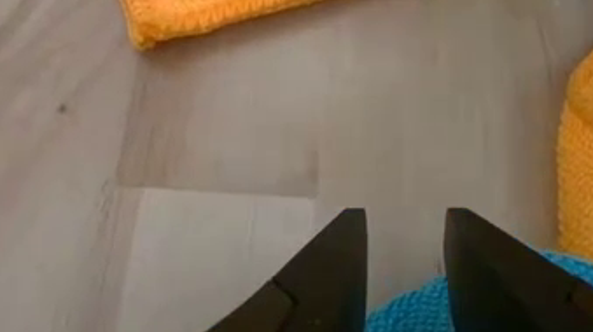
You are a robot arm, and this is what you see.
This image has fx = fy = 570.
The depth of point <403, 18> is fifteen centimetres.
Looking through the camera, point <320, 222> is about fourteen centimetres away.
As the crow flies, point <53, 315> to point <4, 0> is eight centimetres.
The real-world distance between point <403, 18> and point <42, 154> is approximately ten centimetres.
